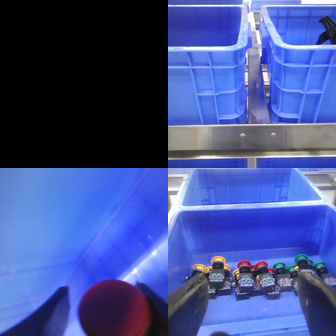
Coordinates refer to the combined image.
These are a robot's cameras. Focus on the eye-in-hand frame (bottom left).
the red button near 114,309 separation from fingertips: 2.5 centimeters
